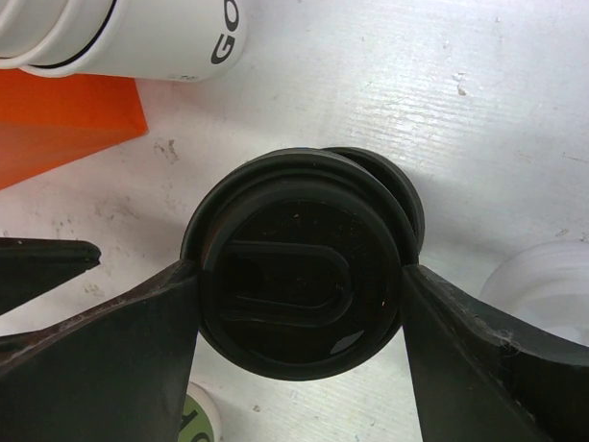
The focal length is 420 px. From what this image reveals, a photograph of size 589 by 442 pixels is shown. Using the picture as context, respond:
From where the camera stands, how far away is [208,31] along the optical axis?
211mm

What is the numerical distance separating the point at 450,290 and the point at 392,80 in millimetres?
147

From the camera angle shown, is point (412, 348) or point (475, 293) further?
point (475, 293)

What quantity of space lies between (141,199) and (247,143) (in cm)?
9.4

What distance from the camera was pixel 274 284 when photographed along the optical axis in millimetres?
147

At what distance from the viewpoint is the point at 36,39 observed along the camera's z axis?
0.458ft

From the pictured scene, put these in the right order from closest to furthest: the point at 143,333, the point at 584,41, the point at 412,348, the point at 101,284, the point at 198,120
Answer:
1. the point at 143,333
2. the point at 412,348
3. the point at 584,41
4. the point at 198,120
5. the point at 101,284

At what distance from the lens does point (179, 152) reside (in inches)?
11.07

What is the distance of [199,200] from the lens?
281mm

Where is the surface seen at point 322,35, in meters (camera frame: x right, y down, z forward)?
(0.016, -0.104, 0.233)

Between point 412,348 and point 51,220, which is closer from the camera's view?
point 412,348

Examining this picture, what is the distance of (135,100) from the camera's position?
0.935 ft

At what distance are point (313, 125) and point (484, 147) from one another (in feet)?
0.309

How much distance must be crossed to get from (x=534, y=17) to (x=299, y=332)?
18.3cm

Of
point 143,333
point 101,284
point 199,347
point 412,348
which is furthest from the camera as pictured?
point 101,284

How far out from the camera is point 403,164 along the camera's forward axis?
0.745 feet

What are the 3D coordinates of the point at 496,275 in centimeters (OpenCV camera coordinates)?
(10.3, 2.8, 20.9)

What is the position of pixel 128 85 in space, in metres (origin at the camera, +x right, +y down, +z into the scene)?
(-0.111, -0.090, 0.282)

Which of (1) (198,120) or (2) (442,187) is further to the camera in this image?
(1) (198,120)

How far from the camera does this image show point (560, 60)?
192 mm

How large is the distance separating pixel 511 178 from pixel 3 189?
0.383 metres

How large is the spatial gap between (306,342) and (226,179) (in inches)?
2.53

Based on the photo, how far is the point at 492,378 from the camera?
7.4 centimetres
